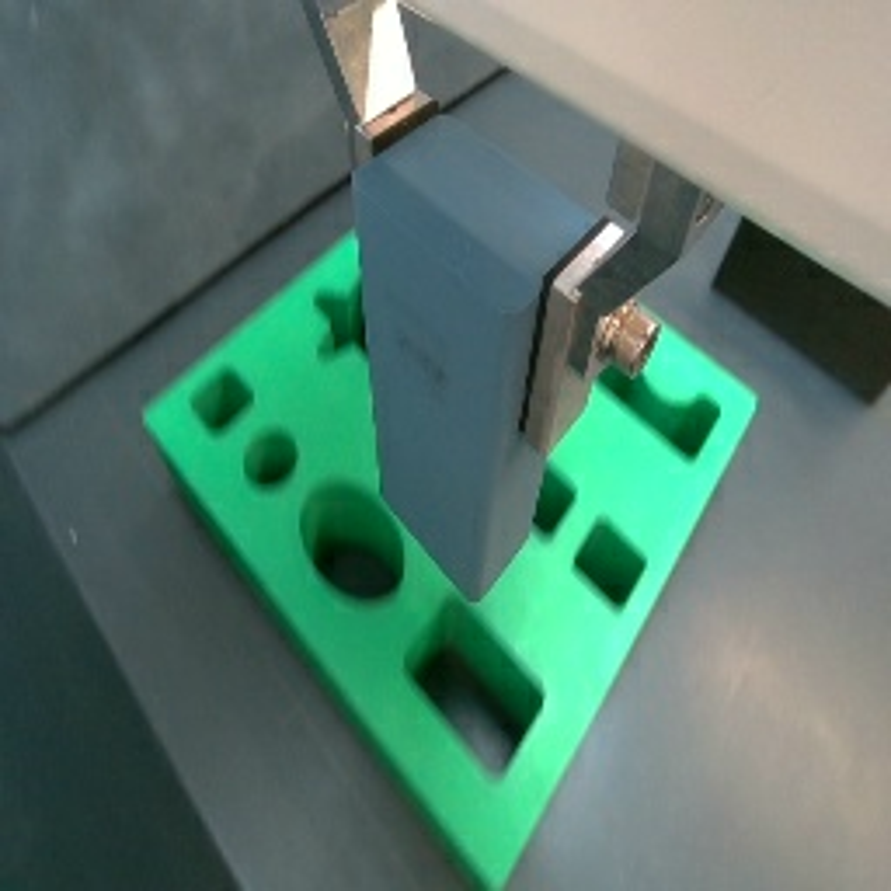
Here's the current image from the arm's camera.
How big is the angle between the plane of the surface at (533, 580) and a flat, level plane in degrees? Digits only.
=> 0
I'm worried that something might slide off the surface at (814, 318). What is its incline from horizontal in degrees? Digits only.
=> 89
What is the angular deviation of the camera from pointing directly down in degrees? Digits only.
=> 35
